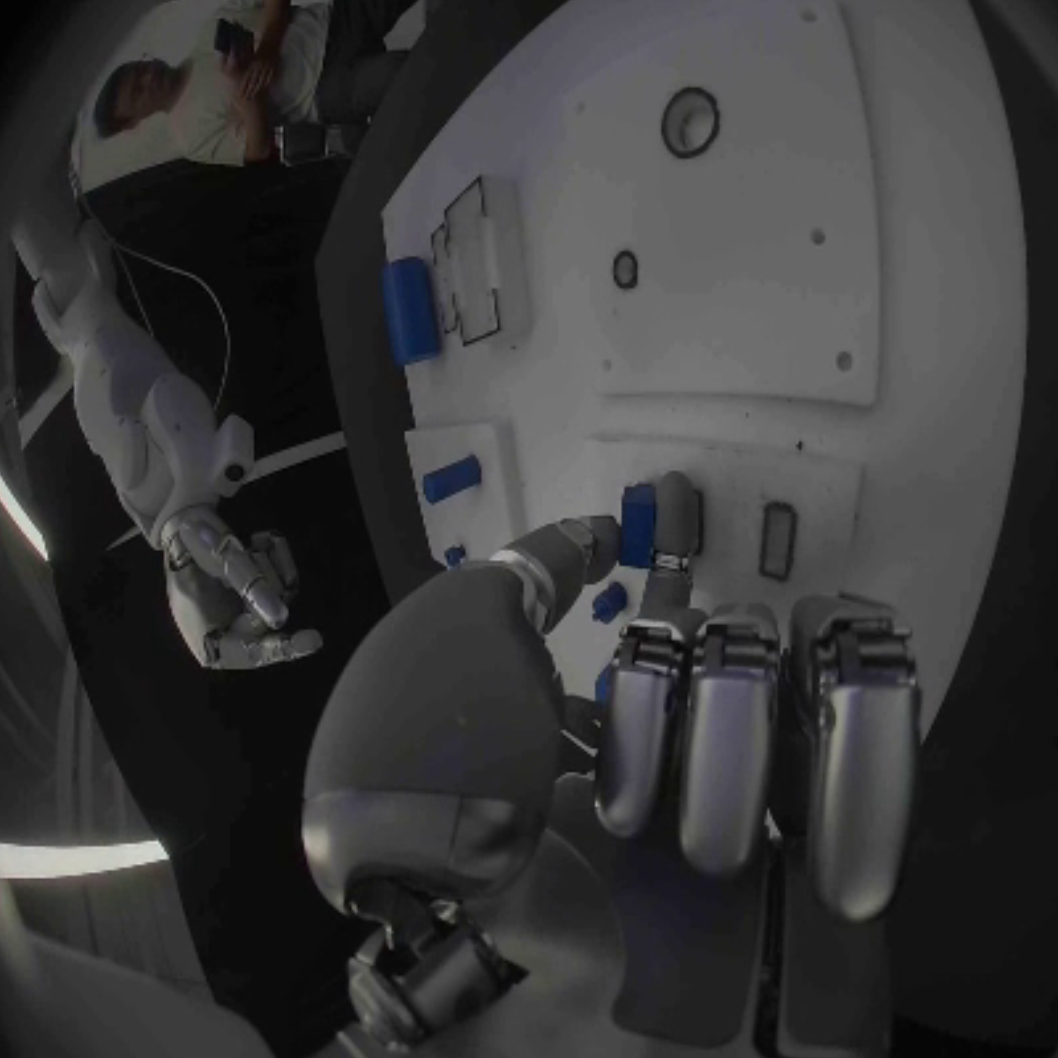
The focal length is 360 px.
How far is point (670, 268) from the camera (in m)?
0.107
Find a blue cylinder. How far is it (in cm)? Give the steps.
Location: (408, 292)
Endpoints: (400, 259), (419, 360)
Apparent span = sqrt((419 - 400)**2 + (360 - 259)**2) = 103 px
Actual span ~ 6.1 cm
Depth = focal length * actual span / apparent span = 360 * 6.1 / 103 = 21.3 cm
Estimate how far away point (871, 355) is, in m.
0.075
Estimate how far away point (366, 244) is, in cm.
28.2
